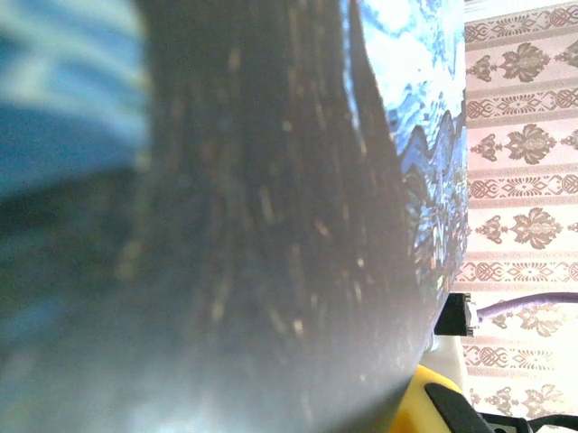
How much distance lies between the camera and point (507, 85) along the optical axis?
601 millimetres

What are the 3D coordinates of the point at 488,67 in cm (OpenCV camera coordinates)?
(34.5, -26.4, 61.2)

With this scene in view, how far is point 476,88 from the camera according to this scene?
0.616 m

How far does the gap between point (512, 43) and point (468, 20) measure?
8.7cm

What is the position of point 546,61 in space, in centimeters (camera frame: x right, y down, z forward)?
(42.8, -26.1, 58.5)

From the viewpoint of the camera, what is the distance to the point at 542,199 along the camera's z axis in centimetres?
57.5

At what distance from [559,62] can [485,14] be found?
0.148 m

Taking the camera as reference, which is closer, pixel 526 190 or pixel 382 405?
pixel 382 405

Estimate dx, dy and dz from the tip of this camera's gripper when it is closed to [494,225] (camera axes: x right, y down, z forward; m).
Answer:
(0.342, -0.021, 0.500)

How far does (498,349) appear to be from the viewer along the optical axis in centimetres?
57.9

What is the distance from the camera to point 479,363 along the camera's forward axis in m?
0.585

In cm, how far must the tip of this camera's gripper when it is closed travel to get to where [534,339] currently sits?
63.5

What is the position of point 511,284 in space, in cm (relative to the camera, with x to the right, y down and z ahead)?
(36.5, 11.2, 58.0)

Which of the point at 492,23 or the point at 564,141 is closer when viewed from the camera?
the point at 564,141

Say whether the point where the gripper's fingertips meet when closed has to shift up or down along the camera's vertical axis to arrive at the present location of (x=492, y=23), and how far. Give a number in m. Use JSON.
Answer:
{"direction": "up", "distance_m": 0.376}

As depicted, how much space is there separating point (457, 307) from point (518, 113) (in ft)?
1.805

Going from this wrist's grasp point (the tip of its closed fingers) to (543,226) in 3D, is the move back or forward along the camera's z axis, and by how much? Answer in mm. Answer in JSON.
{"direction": "forward", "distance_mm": 479}

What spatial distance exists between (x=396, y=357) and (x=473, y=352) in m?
0.628

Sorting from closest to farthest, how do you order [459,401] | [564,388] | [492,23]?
1. [459,401]
2. [564,388]
3. [492,23]

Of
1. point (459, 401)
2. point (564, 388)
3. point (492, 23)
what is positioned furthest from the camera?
point (492, 23)

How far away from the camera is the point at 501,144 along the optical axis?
0.599 meters

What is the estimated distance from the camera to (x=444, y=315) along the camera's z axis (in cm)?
19.1

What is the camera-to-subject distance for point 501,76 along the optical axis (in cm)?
60.5

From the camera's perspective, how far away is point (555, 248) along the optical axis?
56.5 cm

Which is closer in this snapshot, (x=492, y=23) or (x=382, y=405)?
(x=382, y=405)

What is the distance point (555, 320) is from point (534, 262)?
9.7cm

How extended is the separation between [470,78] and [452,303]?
568mm
